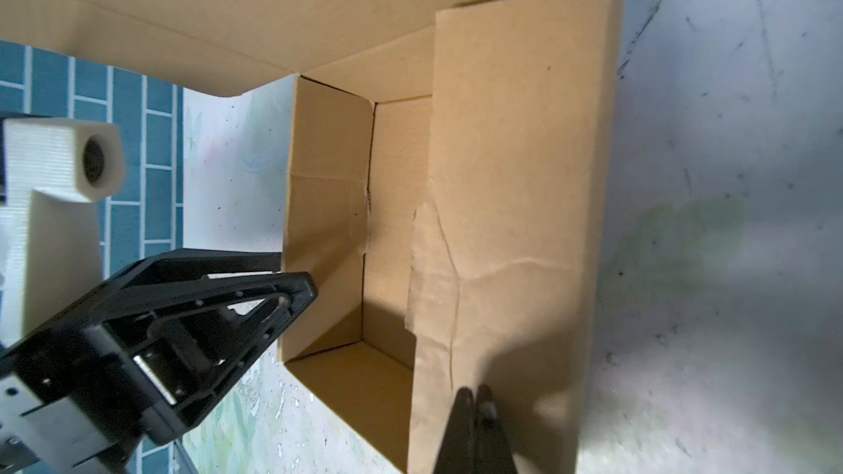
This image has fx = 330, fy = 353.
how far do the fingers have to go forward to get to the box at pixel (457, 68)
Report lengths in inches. 1.6
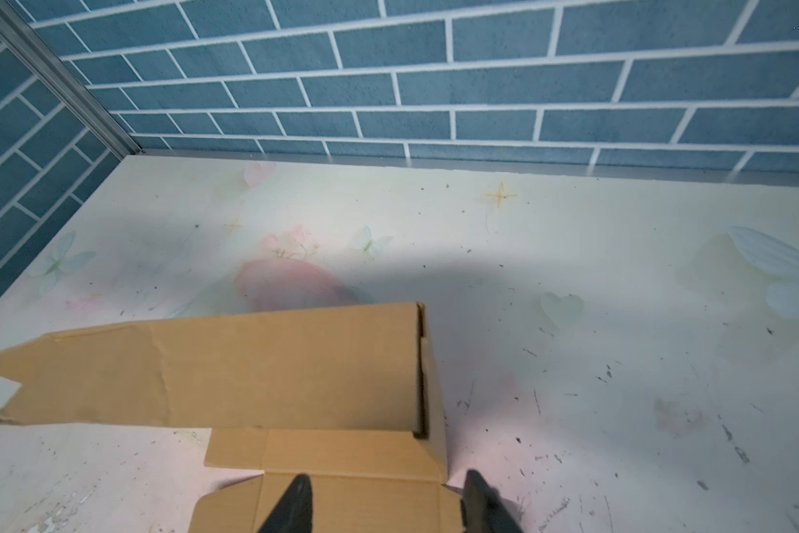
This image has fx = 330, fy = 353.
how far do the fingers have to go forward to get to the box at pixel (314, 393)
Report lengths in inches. 1.3
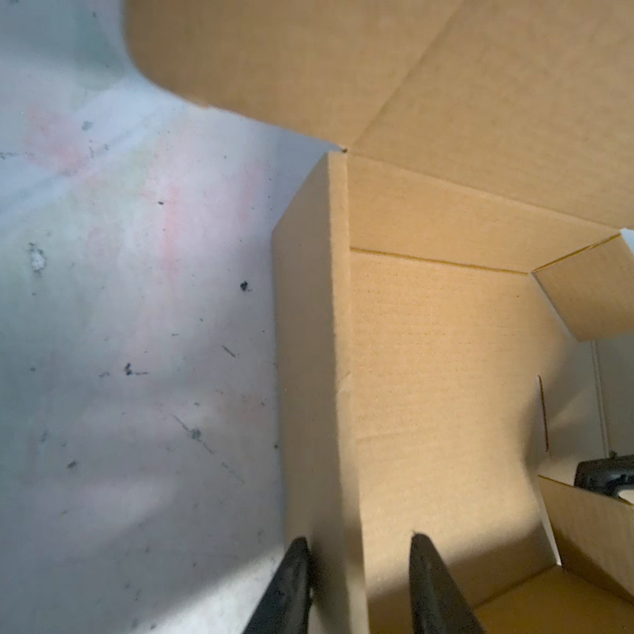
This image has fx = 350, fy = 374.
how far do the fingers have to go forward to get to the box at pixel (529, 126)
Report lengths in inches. 1.0
